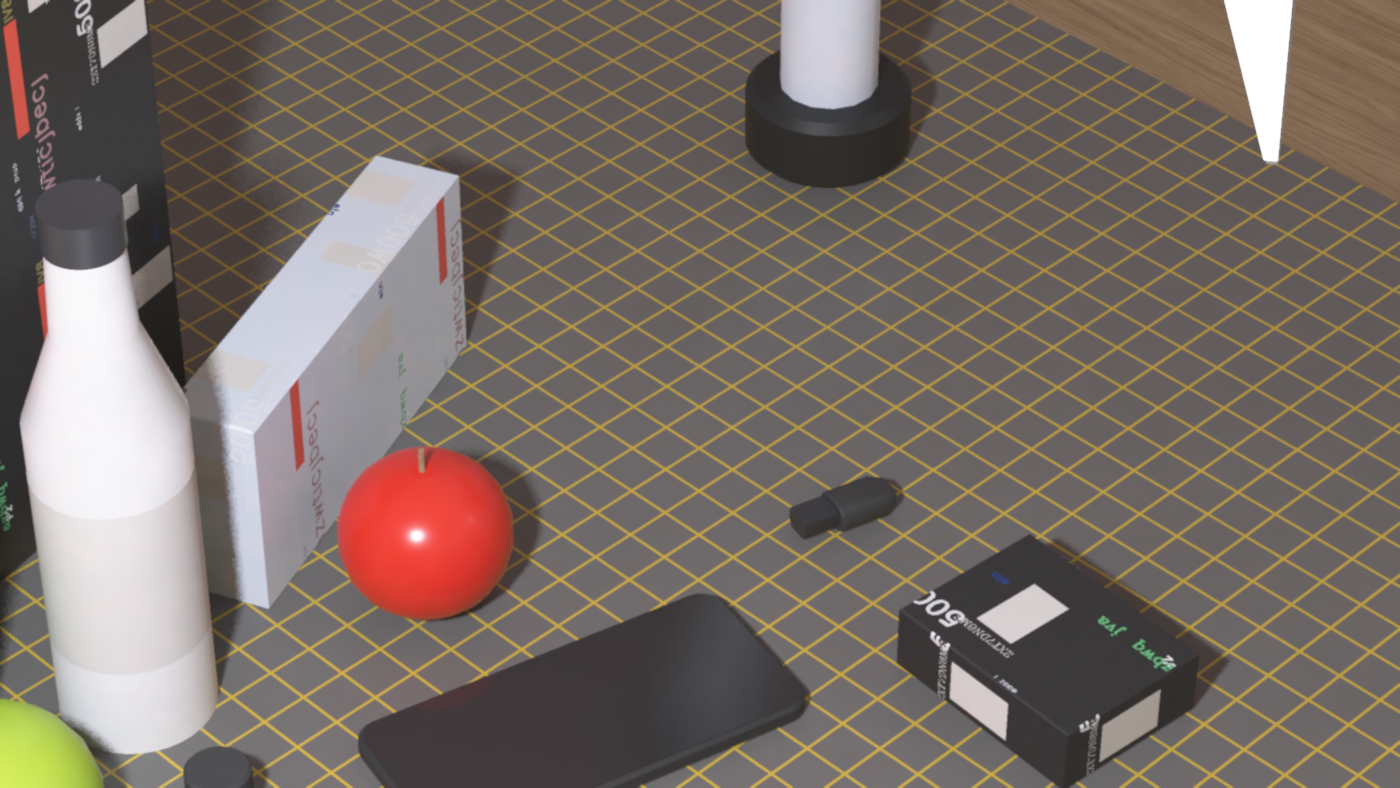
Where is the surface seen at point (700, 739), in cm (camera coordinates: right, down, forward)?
(0.0, 12.9, 144.2)

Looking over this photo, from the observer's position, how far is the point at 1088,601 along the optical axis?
1.471 meters

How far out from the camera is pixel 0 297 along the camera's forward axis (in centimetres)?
145.8

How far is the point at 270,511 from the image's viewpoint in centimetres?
148.8

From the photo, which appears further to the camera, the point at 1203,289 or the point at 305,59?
the point at 305,59

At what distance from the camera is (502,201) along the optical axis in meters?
1.724

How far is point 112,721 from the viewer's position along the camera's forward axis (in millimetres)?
1437

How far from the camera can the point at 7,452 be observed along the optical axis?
4.907 feet

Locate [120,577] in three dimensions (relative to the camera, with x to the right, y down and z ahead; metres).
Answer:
(-0.208, 0.066, 1.393)

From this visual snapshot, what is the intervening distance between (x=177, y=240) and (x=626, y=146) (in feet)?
0.686

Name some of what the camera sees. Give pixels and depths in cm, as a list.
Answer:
- box (325, 374): 150.6 cm

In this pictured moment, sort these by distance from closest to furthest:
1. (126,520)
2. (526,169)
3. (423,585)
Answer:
1. (126,520)
2. (423,585)
3. (526,169)

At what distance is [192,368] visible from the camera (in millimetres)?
1630

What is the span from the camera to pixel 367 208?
5.142ft

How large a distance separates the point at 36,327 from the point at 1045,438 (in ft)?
1.357

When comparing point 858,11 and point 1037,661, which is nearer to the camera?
point 1037,661

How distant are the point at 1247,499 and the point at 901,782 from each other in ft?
0.719

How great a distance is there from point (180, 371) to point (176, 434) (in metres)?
0.215
